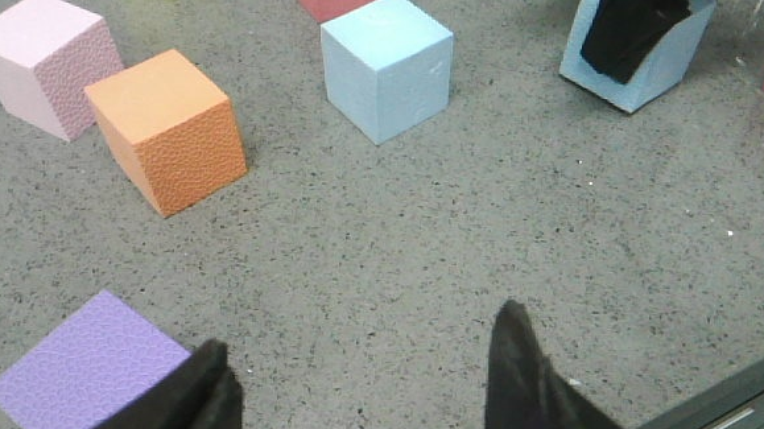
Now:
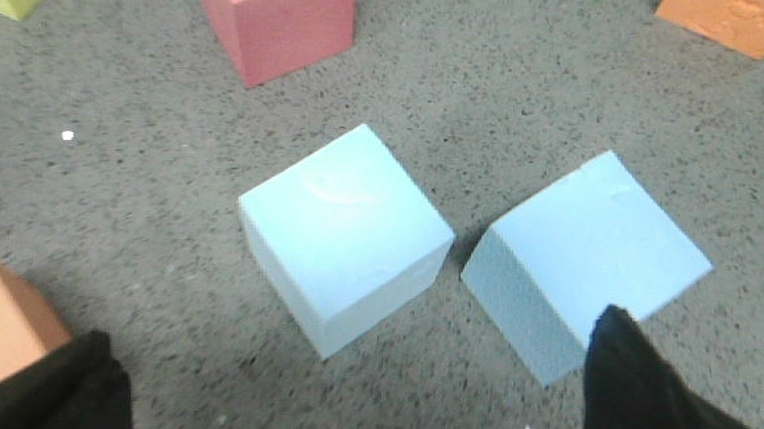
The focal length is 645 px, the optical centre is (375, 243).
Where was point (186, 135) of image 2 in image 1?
[281, 46]
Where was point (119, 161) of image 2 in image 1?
[239, 60]
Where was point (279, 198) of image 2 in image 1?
[345, 25]
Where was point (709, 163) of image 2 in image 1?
hidden
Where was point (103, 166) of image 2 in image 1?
[230, 63]
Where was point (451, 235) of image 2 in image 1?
[451, 34]
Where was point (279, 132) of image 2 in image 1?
hidden
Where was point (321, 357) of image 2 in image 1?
[375, 143]
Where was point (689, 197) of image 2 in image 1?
hidden
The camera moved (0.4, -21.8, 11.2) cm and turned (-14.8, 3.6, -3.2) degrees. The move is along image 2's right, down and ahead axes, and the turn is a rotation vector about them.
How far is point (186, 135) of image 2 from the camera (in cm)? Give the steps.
In image 1: (281, 46)
Lens distortion: small
Without the rotation = (281, 46) rotated by (14.8, -3.6, 3.2) degrees = (242, -168)
Parallax in y = -168 - 135 = -303 px
Pixels from centre = -168 - 243 = -411 px
Depth = (focal length * move down - pixels from centre * move ahead) / parallax = (645 * (-21.8) - (-411) * 11.2) / (-303) = (-14061 - (-4603.2)) / (-303) = -9457.8 / (-303) = 31.2 cm
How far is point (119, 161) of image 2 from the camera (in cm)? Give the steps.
In image 1: (239, 60)
Lens distortion: small
Without the rotation = (239, 60) rotated by (14.8, -3.6, 3.2) degrees = (194, -154)
Parallax in y = -154 - 161 = -315 px
Pixels from centre = -154 - 243 = -397 px
Depth = (focal length * move down - pixels from centre * move ahead) / parallax = (645 * (-21.8) - (-397) * 11.2) / (-315) = (-14061 - (-4446.4)) / (-315) = -9614.6 / (-315) = 30.5 cm
